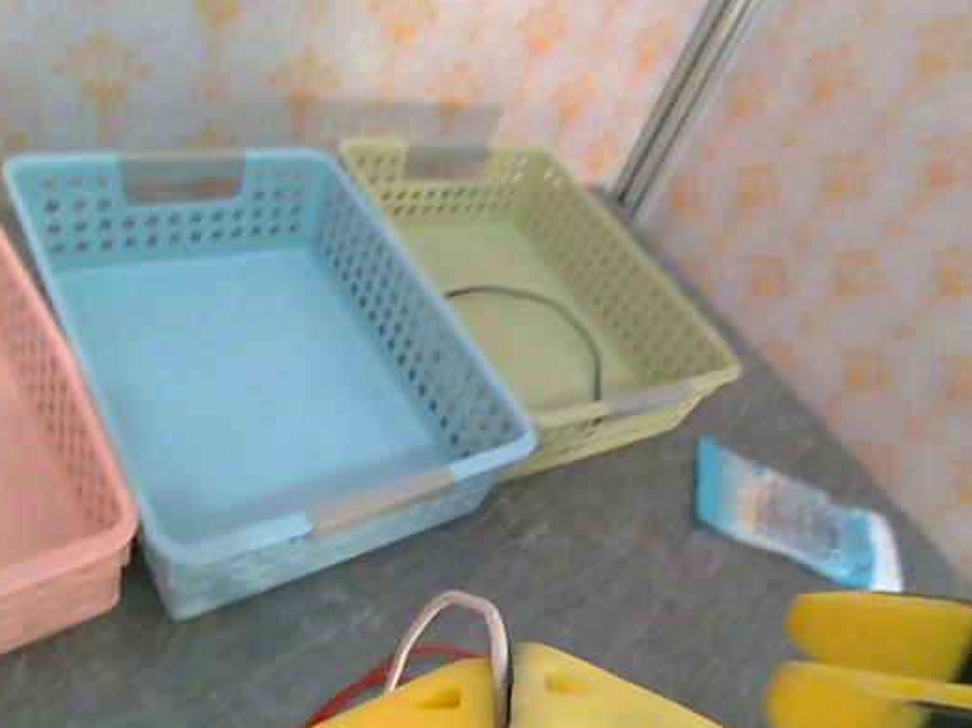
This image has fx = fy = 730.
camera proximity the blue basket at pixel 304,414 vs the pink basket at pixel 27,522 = pink basket
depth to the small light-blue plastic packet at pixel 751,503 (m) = 0.566
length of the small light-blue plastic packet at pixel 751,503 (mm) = 177
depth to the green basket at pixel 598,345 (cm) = 63.1
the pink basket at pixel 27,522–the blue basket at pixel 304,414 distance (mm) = 165
